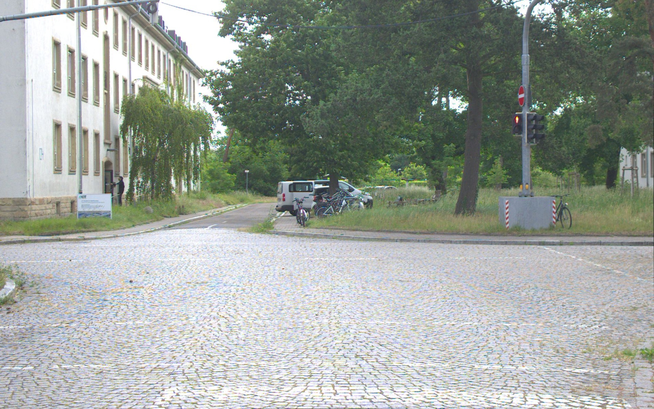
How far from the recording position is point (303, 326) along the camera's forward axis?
12.3 metres

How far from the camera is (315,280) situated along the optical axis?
18225 millimetres

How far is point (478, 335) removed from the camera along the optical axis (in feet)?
38.4

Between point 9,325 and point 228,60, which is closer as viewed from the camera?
point 9,325

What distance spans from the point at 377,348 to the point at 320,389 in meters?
2.11

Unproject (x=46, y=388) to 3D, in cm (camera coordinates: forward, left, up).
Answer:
(882, 210, -141)

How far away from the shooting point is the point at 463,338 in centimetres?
1151

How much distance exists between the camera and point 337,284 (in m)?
17.5

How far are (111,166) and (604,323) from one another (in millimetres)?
49044

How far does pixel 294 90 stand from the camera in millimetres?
51326

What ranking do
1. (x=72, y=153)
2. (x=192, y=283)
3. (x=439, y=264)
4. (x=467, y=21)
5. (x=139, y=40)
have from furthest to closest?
(x=139, y=40) → (x=72, y=153) → (x=467, y=21) → (x=439, y=264) → (x=192, y=283)

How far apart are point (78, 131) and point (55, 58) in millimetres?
5140

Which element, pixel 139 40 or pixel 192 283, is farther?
pixel 139 40

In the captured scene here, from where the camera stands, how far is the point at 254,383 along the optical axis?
8864mm

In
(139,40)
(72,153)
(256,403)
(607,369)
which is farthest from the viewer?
(139,40)

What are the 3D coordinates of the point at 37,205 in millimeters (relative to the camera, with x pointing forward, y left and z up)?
(44647, 11006, -172)

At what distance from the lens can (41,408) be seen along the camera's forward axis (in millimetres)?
8086

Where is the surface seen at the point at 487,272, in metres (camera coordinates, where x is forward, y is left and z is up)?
(20.20, -2.82, -1.23)

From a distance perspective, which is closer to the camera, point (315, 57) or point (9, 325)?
point (9, 325)

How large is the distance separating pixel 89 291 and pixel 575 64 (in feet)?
74.4

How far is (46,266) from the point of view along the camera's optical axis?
22.1 metres

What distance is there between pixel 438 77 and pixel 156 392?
95.8 feet

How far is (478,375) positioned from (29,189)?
3744 centimetres
